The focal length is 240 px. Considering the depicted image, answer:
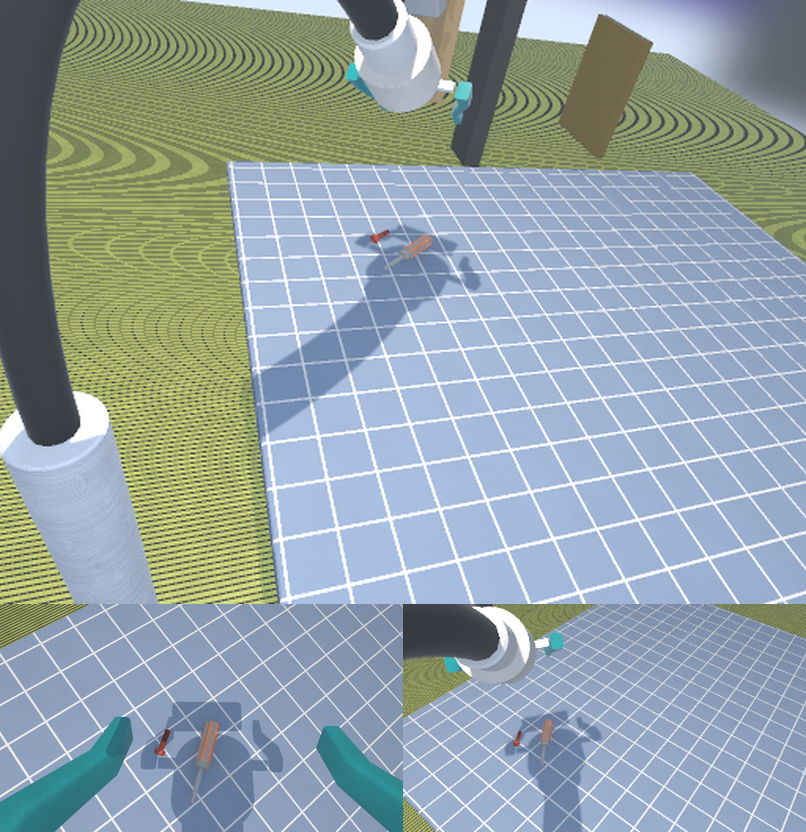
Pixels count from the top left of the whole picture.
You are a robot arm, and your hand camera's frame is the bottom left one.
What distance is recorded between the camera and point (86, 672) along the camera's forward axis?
1.122 feet

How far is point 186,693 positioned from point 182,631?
0.101m

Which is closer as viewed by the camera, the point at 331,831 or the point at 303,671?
the point at 331,831

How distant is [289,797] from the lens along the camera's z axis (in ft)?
1.121

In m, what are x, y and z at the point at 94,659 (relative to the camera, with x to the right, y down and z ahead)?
(-0.153, -0.083, 0.348)

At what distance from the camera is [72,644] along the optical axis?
349mm

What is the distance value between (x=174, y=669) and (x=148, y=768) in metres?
0.149

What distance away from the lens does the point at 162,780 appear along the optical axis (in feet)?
1.060

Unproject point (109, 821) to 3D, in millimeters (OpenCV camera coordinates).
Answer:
(-115, 129, 303)

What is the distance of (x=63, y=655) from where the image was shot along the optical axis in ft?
1.126

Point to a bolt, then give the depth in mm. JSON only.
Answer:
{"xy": [163, 743], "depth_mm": 324}

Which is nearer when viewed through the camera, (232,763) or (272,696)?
(232,763)

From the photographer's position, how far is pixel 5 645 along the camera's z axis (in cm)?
122.1

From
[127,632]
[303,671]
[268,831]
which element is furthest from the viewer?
[303,671]

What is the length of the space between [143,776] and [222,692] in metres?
0.164

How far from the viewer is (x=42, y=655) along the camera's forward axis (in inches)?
13.35

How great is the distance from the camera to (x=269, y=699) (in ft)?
1.223

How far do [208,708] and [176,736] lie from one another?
63 mm

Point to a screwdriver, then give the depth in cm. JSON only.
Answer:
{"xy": [205, 752], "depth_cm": 32.0}
